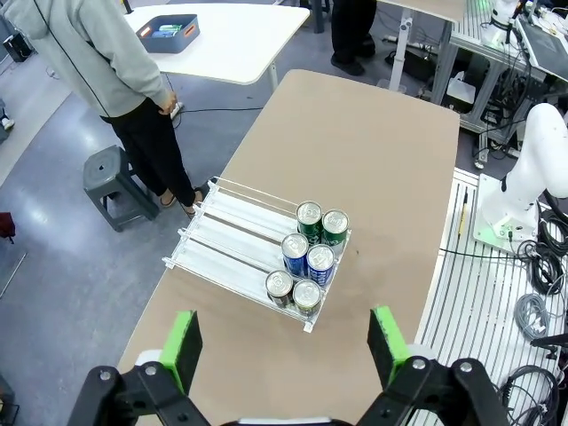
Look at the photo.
Distance between the spot at pixel (217, 162) and the tabletop at (372, 160) please -> 1.40 m.
Going by depth from the camera, is the tabletop at (372, 160) the nearer one relative to the spot at pixel (35, 132)? Yes or no? -> Yes.
Is the spot at pixel (398, 118) further back in the scene than the spot at pixel (144, 285)? Yes or no? -> No.
Quick sanity check: the spot at pixel (480, 264) more than 1 m out from the camera? Yes or no? -> No.
Is it more than 1 m from the camera to the spot at pixel (49, 197)? Yes or no? -> Yes.
how far is it the spot at pixel (35, 132) to the spot at pixel (480, 264) -> 3.67 m.
I'm trying to figure out if the spot at pixel (217, 162) or the spot at pixel (450, 210) is closer to the camera. Which? -> The spot at pixel (450, 210).
